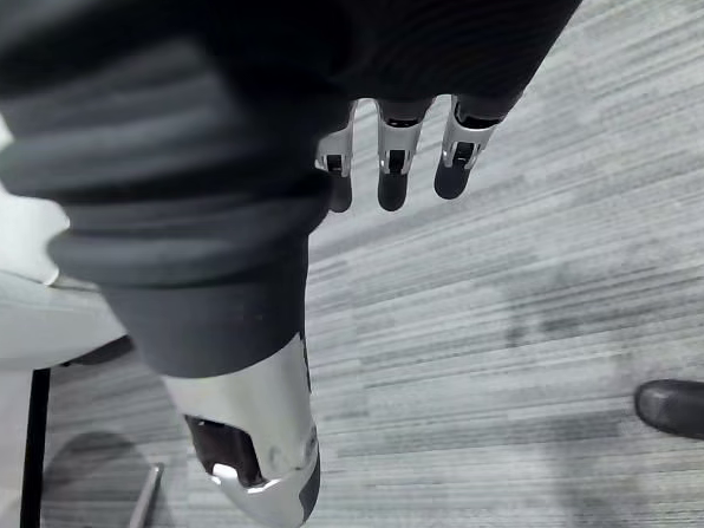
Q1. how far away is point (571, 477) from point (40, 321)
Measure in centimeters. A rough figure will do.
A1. Estimated: 83 cm.

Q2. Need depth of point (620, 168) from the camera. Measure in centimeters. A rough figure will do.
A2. I'd estimate 52 cm.

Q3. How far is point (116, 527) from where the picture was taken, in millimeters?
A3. Its depth is about 811 mm.

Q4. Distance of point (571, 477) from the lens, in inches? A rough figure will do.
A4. I'd say 18 in.

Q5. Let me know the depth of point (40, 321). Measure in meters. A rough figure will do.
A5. About 0.57 m from the camera.

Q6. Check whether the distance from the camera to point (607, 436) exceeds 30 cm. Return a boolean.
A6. true

